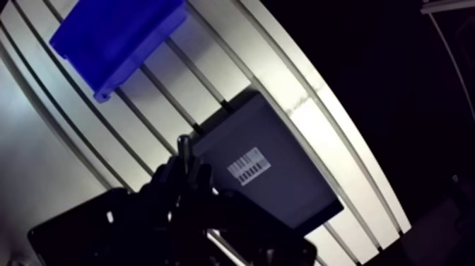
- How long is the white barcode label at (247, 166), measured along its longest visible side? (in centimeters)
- 5.1 cm
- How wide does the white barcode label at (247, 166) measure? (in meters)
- 0.036 m
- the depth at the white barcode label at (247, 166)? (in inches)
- 14.7 in
